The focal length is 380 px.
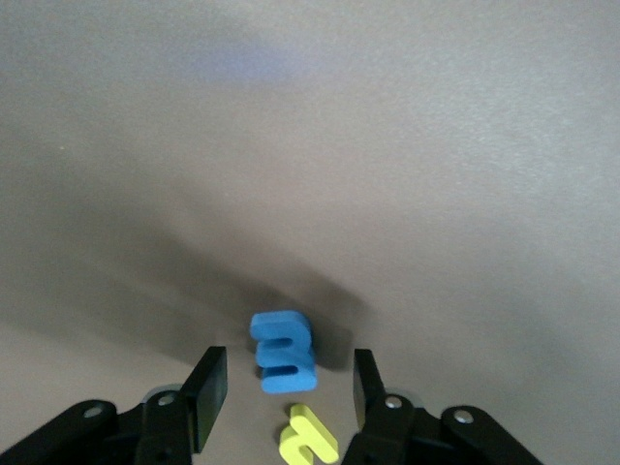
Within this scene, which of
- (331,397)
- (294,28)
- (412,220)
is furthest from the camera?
(331,397)

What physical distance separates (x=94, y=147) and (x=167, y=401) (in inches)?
3.50

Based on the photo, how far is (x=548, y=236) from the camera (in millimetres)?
143

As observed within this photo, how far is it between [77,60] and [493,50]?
0.440 ft

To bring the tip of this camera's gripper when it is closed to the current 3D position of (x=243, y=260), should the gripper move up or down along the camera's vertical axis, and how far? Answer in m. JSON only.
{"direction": "up", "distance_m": 0.053}

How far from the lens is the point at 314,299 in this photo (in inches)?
6.00

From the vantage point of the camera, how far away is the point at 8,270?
0.147 metres

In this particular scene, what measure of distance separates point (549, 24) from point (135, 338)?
0.626 ft

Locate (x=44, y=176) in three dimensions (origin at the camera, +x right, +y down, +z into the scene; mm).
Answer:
(-96, -21, 133)

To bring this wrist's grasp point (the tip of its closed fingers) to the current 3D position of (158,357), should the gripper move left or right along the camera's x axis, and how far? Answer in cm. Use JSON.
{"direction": "left", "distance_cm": 5.7}

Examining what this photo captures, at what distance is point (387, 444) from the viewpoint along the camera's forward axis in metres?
0.091

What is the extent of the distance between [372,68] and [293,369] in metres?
0.121

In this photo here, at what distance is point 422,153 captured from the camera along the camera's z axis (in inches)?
5.17

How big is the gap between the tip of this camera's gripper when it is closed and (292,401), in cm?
1.6

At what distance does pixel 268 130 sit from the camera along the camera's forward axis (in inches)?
5.05

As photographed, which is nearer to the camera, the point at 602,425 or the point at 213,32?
the point at 213,32

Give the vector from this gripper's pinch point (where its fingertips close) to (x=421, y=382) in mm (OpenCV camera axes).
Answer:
(59, 3, 4)

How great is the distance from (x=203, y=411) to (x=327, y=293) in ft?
0.203

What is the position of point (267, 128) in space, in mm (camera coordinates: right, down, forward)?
(-15, -37, 128)

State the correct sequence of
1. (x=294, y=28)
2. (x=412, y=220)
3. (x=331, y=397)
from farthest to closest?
(x=331, y=397) → (x=412, y=220) → (x=294, y=28)

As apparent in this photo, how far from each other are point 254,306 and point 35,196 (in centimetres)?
9.0

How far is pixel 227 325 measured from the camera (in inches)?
6.16

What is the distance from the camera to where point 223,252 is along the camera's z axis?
0.144 m

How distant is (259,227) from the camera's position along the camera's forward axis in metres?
0.141

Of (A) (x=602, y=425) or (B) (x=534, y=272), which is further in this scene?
(A) (x=602, y=425)

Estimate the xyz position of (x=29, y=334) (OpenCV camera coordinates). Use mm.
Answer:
(-120, 41, 157)
